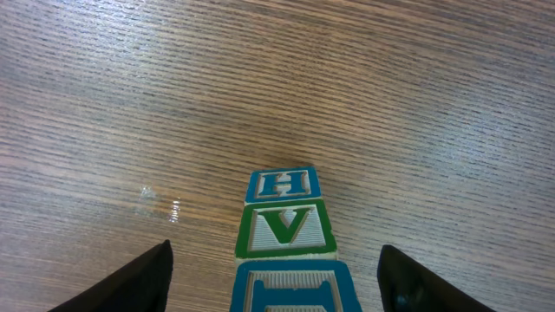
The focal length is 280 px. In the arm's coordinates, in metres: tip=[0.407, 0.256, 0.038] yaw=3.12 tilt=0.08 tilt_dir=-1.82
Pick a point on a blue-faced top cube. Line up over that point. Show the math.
Blue-faced top cube: pixel (276, 185)
Spot straight below the gripper: (273, 193)
Gap right in the picture: about 0.001 m
Gap up in the picture: about 0.014 m
Picture right, in the arm's axes = (cos(yaw), sin(yaw)) = (cos(3.12), sin(3.12)) = (-1.000, 0.022)
Picture up, in the arm's axes = (-sin(yaw), cos(yaw)) = (-0.022, -1.000)
Move = gap right * picture right + gap up * picture up = 0.001 * (-1.000, 0.022) + 0.014 * (-0.022, -1.000) = (-0.001, -0.014) m
Goal = tip + move = (0.407, 0.256) + (-0.001, -0.014) = (0.406, 0.242) m
Length of the move = sqrt((-0.001)^2 + (-0.014)^2) = 0.014 m
Lined up to begin with (within 0.02 m)? 0.014 < 0.02, so yes
